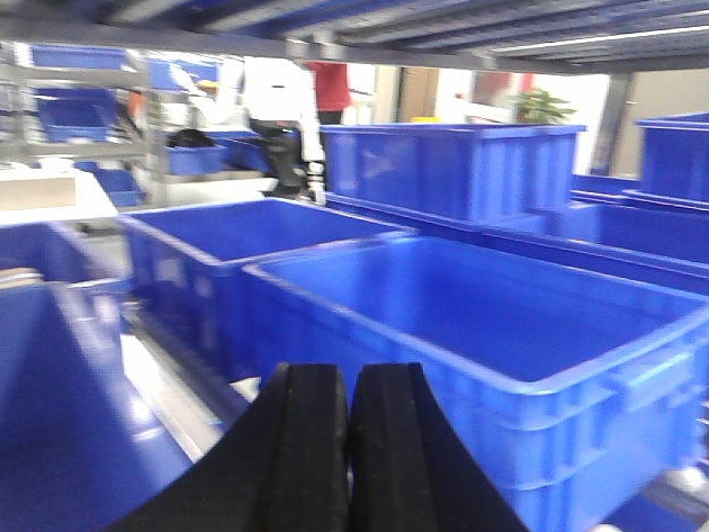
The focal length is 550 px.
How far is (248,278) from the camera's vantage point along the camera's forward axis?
667mm

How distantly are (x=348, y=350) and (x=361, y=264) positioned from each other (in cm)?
29.1

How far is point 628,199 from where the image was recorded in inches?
43.05

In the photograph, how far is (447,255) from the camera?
80.9 centimetres

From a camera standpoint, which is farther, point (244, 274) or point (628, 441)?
point (244, 274)

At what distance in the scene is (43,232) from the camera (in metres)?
0.916

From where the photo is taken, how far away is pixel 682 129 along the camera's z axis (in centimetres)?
101.5

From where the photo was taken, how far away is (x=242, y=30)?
936 mm

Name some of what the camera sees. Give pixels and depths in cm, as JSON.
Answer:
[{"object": "large blue bin", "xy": [477, 321], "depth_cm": 76.5}]

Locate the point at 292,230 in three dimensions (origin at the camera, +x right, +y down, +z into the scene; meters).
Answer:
(-0.122, -0.070, 1.078)

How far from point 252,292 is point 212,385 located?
165 mm

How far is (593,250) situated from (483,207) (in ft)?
0.716

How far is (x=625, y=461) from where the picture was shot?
0.491 m

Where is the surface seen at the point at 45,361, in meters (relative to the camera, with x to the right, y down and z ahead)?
(-0.312, 0.096, 0.564)

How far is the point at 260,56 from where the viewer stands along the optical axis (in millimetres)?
964

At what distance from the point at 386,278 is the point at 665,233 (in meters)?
0.538

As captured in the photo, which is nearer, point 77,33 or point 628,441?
point 628,441

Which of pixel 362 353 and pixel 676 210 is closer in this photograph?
pixel 362 353
